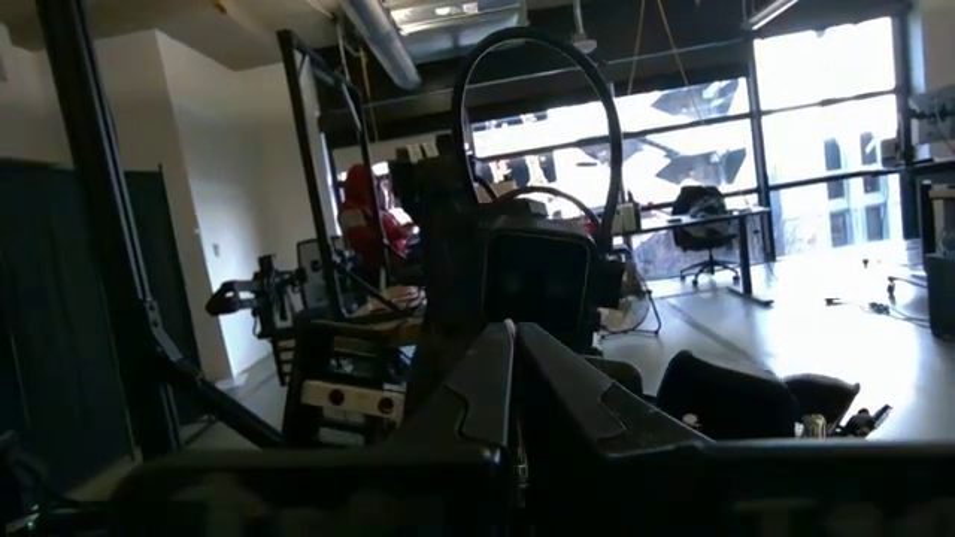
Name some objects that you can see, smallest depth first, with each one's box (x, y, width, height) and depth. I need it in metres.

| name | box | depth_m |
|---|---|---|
| wooden block | [300, 380, 104, 44] | 0.186 |
| black metal frame | [36, 0, 246, 459] | 0.546 |
| black metal frame | [278, 30, 110, 291] | 1.792 |
| standing desk | [618, 206, 155, 101] | 4.175 |
| black office chair | [671, 185, 69, 101] | 4.294 |

